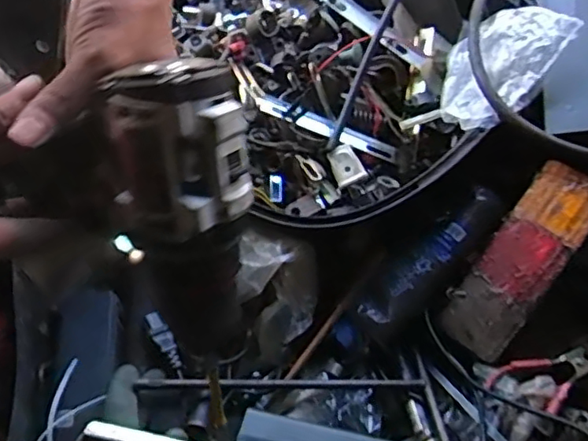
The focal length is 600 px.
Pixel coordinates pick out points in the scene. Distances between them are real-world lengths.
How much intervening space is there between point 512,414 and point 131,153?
1.448ft

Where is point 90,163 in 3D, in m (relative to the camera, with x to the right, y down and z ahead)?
(-0.099, -0.028, 0.290)

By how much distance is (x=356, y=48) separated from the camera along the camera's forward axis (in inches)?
25.84

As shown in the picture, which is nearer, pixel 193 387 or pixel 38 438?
pixel 38 438

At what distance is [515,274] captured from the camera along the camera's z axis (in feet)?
1.816

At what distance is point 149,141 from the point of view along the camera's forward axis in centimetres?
25.5

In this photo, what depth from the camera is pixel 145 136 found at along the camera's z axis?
25.5 cm

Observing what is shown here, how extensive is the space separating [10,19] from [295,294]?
1.352ft

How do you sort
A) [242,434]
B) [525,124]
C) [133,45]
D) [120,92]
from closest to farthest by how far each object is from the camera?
[120,92]
[133,45]
[242,434]
[525,124]

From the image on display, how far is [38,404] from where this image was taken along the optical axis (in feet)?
1.700

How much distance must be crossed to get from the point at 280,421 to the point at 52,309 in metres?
0.264

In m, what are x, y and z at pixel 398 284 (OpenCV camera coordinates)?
(0.098, 0.060, 0.573)

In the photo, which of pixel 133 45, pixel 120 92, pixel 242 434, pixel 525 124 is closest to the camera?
pixel 120 92

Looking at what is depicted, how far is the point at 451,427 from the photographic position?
0.528m

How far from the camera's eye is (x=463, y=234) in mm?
560

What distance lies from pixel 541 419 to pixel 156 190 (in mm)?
430

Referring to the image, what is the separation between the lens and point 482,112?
0.551 m

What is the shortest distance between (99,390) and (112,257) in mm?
142

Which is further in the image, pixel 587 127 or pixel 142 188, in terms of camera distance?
pixel 587 127

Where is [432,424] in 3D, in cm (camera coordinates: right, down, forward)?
(12.3, 18.1, 54.2)

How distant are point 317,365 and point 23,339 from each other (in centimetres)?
26.9

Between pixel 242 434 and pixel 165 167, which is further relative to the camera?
pixel 242 434

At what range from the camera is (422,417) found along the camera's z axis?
552 millimetres
